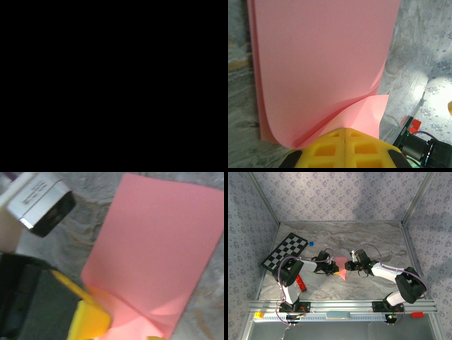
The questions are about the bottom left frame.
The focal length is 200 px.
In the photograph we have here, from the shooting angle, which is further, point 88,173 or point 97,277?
point 88,173

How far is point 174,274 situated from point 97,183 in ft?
0.400

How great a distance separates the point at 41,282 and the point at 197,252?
11.0cm

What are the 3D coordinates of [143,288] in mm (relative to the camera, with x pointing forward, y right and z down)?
(159, 25, 26)

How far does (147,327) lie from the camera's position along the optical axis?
0.494ft

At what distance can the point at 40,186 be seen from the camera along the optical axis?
14.6 centimetres

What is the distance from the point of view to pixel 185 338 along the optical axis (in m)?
0.135

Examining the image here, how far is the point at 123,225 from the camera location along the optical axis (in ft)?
0.596

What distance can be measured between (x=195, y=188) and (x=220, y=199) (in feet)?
0.068

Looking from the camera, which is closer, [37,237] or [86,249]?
[86,249]

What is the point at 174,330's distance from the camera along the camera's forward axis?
140 mm

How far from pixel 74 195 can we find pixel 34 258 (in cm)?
9.3

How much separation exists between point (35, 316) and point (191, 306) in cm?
10.8

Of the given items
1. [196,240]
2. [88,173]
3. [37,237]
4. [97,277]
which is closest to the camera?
[196,240]

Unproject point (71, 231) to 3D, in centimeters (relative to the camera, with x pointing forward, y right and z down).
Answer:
(21.7, -4.2, -2.5)

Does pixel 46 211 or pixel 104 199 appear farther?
pixel 104 199

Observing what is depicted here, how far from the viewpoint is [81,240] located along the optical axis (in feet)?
0.680

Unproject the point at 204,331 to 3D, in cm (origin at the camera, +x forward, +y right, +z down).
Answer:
(12.8, 6.2, 5.0)

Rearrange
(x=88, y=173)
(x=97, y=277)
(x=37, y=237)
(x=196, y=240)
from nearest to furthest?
(x=196, y=240)
(x=97, y=277)
(x=88, y=173)
(x=37, y=237)

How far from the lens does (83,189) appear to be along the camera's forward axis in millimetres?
218

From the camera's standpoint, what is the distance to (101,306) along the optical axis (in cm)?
17.6

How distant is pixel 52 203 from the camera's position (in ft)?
0.479

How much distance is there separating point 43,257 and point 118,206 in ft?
0.359
